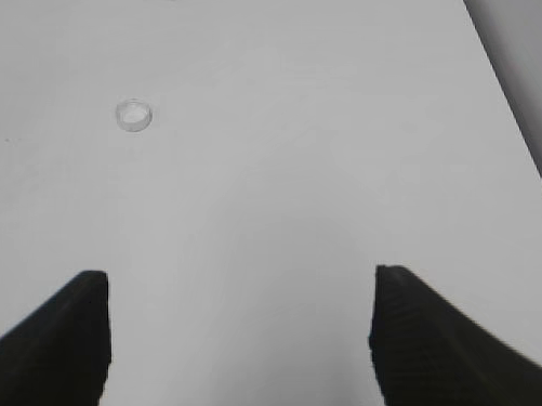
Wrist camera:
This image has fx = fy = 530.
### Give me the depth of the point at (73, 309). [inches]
3.8 inches from the camera.

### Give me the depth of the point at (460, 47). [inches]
21.2 inches from the camera.

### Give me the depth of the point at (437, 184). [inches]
17.2 inches from the camera.

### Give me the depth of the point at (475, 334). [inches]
3.6 inches from the camera.

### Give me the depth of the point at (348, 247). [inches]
15.7 inches from the camera.

